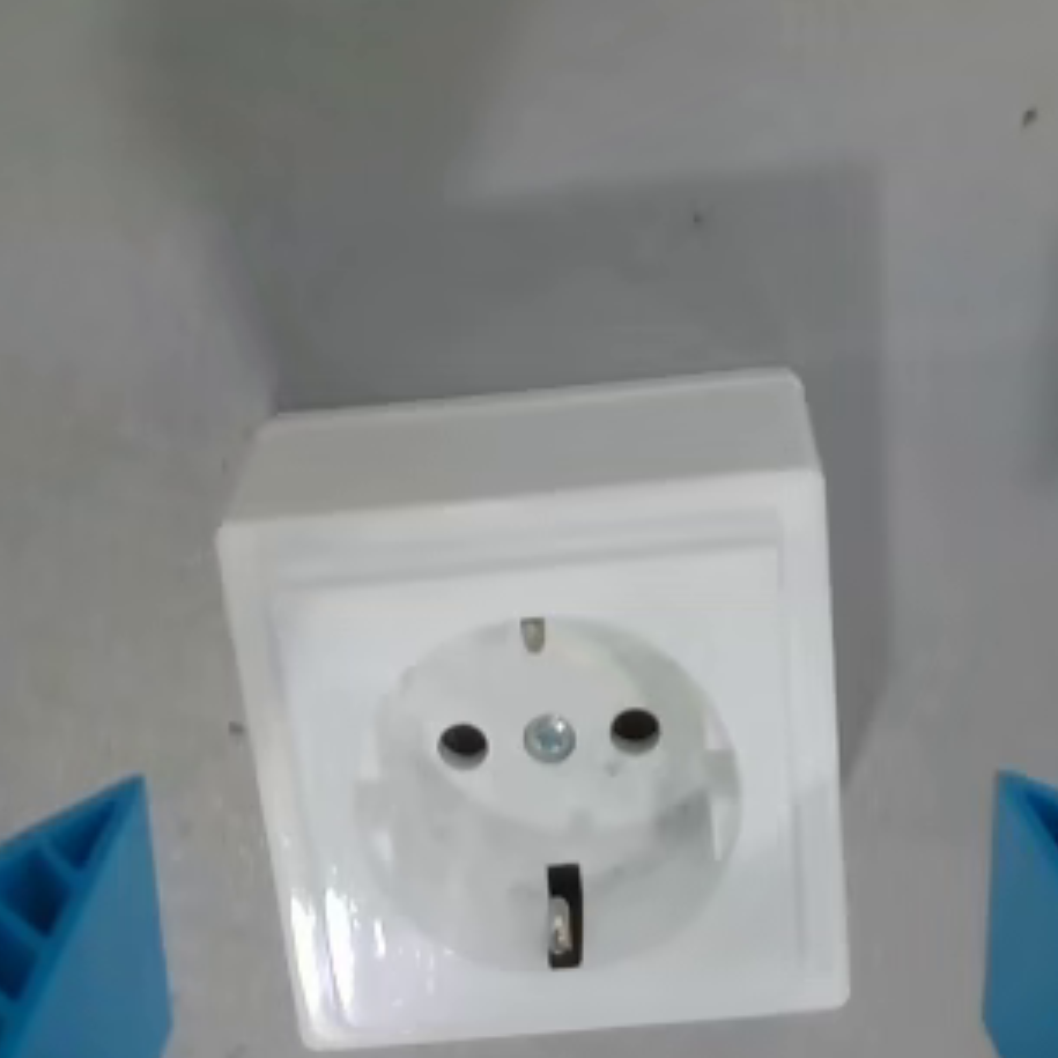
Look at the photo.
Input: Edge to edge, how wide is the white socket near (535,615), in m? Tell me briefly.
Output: In reality, the white socket near (535,615) is 0.060 m wide.
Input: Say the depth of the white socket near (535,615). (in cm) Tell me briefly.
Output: Relative to the camera, the white socket near (535,615) sits at a depth of 20.9 cm.
